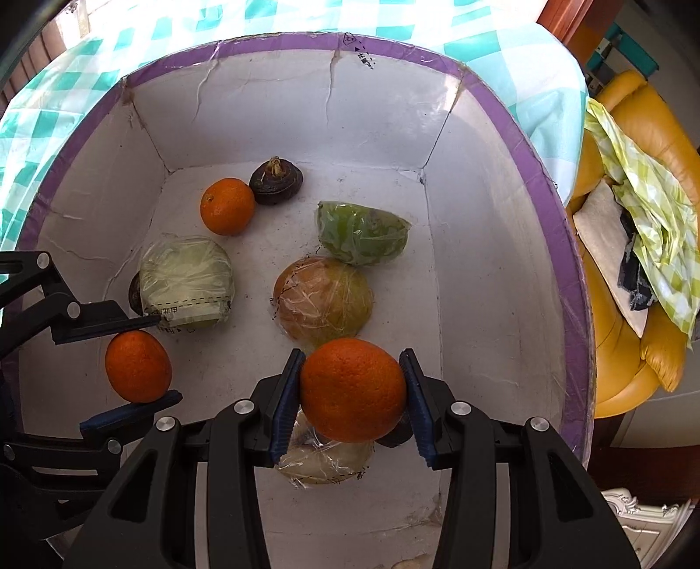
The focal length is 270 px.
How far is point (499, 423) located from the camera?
72 millimetres

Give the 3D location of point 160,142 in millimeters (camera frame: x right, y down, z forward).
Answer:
(-160, -124, 158)

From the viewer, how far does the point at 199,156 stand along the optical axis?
7.38 inches

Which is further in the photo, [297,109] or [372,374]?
[297,109]

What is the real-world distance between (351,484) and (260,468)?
0.060 metres

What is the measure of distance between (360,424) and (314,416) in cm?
1.8

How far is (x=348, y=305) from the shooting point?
0.149 metres

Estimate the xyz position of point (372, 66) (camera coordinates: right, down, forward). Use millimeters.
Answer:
(13, -147, 131)

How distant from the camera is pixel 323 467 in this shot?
12.1 centimetres

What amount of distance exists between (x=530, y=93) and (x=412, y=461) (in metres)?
0.271

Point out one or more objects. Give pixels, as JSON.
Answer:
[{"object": "teal-and-white checked tablecloth", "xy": [65, 83]}]

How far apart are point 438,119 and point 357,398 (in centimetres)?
18.7

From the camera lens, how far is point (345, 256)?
0.501 feet

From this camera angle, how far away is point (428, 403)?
0.080m

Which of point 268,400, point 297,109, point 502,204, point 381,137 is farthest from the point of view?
point 381,137

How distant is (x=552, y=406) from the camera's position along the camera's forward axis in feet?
0.250

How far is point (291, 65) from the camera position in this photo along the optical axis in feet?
0.425

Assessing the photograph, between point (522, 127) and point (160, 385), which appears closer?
point (160, 385)
